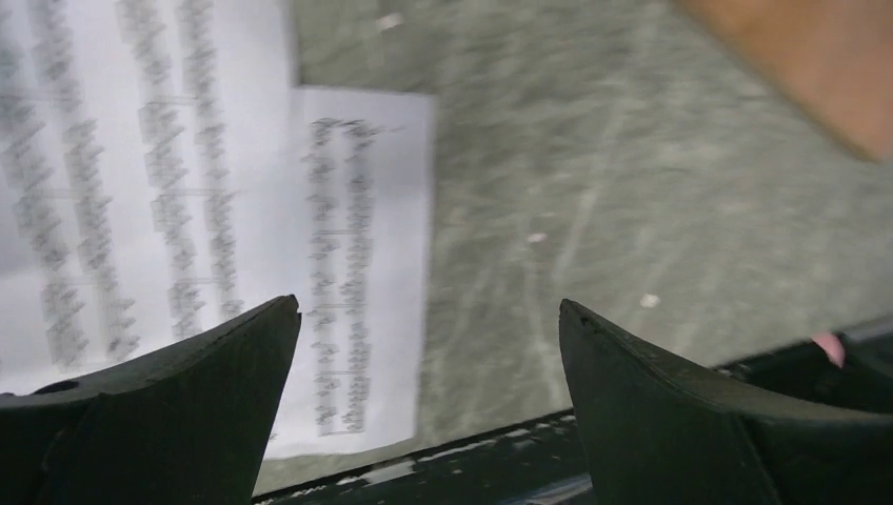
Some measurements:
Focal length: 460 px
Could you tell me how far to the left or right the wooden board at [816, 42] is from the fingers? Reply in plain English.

The sideways correction needed to align the end effector with the wooden board at [816, 42] is 23.2 centimeters right.

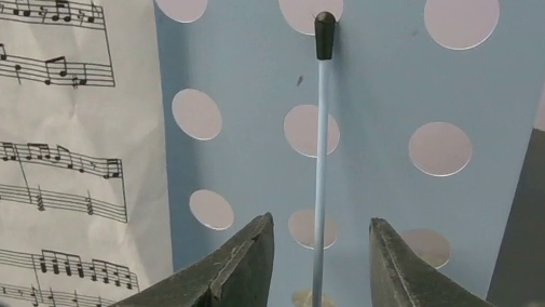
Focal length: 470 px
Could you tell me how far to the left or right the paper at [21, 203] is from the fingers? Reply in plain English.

The sideways correction needed to align the end effector with the paper at [21, 203] is 12.8 centimeters left.

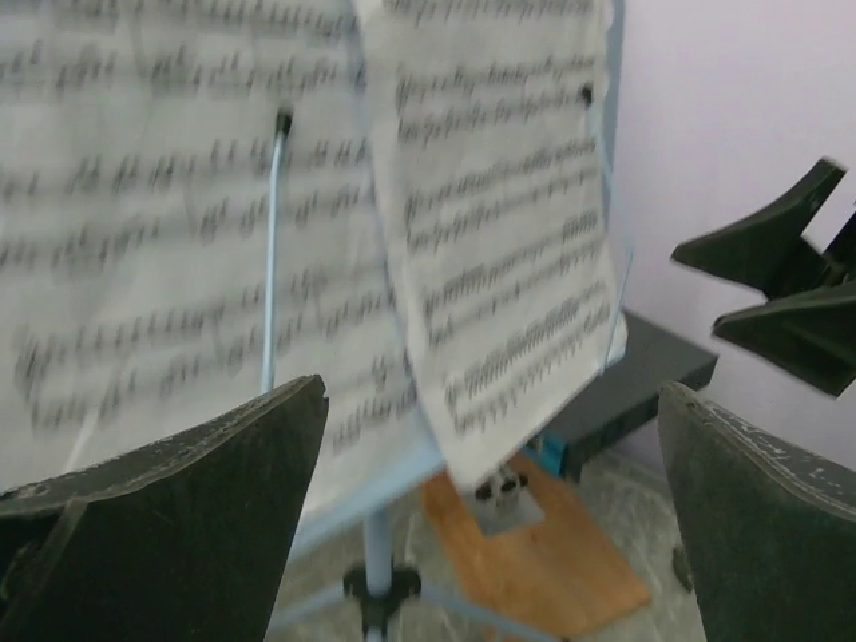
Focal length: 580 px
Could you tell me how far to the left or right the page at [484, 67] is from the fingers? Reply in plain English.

The sideways correction needed to align the end effector with the page at [484, 67] is 1.1 centimeters left.

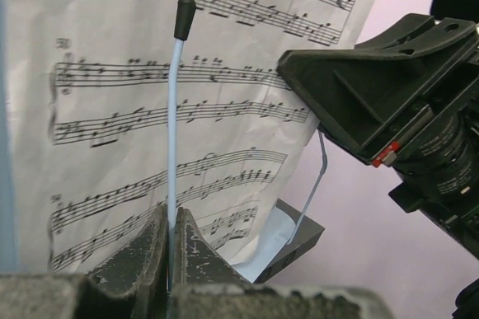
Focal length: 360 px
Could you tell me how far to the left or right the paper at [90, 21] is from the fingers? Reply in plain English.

The sideways correction needed to align the end effector with the paper at [90, 21] is 2.9 centimeters left.

